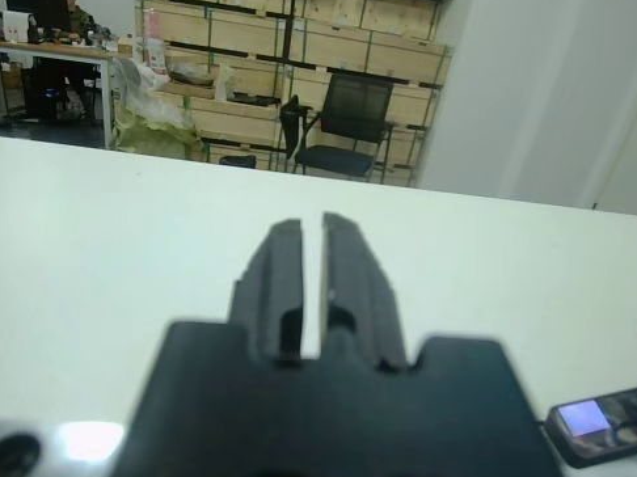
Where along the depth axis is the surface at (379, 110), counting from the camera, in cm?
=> ~238.2 cm
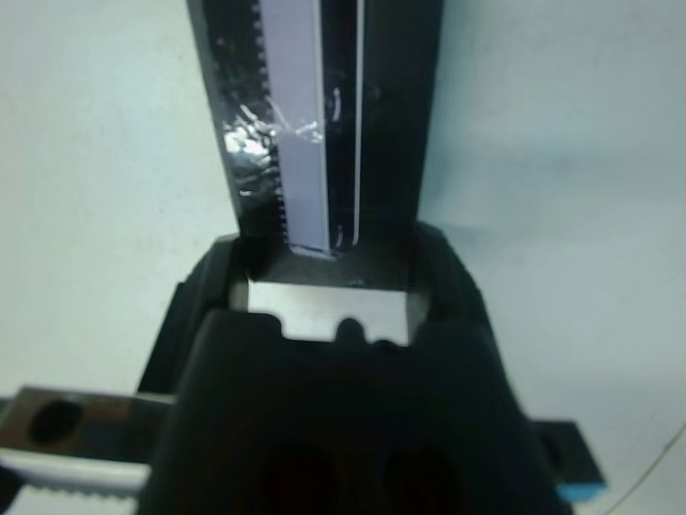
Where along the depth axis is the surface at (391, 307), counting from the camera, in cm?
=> ~14.9 cm
